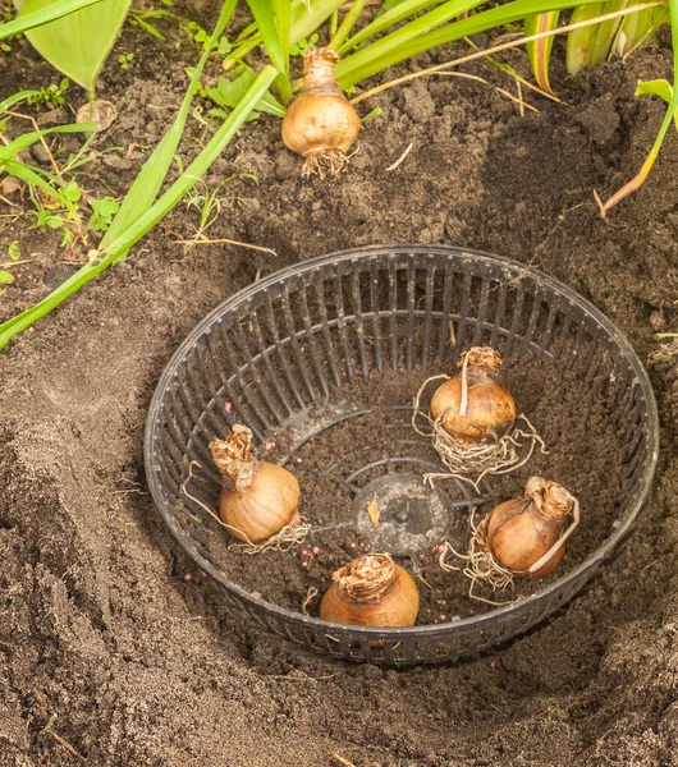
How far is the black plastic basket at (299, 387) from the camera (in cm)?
127.9
